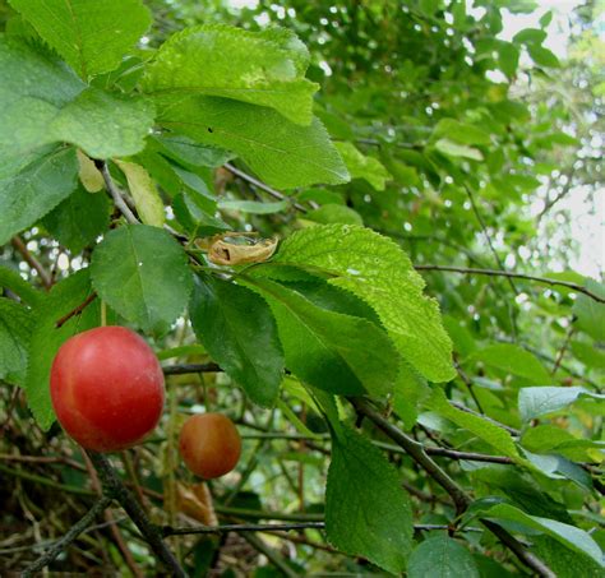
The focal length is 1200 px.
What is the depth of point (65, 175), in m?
0.271
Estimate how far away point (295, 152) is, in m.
0.283
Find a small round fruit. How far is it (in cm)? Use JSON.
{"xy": [107, 388], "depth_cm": 27.1}
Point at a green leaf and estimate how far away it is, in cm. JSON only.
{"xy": [259, 139], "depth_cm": 28.0}
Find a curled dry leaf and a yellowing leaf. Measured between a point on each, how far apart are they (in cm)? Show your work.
Curled dry leaf: at (239, 249), depth: about 27.7 cm
Yellowing leaf: at (143, 193), depth: about 29.7 cm
Gap in the image plane: about 2.9 cm
Depth gap = 29.7 - 27.7 = 2.0 cm
Straight-line distance = sqrt(gap in the image plane^2 + depth gap^2) = sqrt(2.9^2 + 2.0^2) = 3.5 cm
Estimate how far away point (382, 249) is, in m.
0.276
